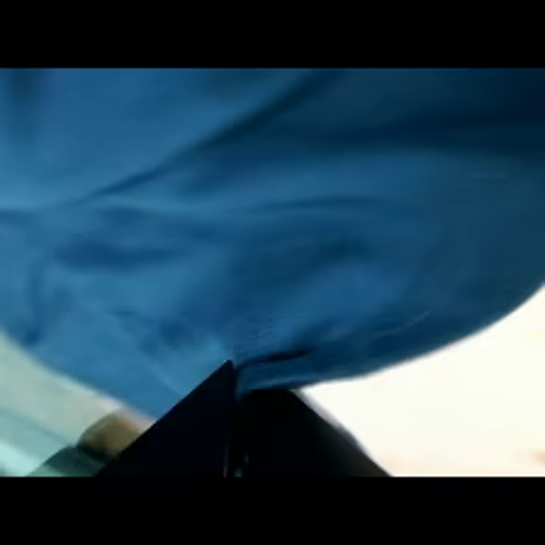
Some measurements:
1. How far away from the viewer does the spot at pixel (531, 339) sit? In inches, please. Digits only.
6.2
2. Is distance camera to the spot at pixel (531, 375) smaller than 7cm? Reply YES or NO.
NO
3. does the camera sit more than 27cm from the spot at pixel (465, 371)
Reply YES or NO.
NO
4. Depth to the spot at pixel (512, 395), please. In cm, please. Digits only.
16.9
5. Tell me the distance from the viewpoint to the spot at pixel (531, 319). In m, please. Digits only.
0.155
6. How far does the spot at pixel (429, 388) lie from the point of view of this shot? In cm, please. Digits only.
18.9
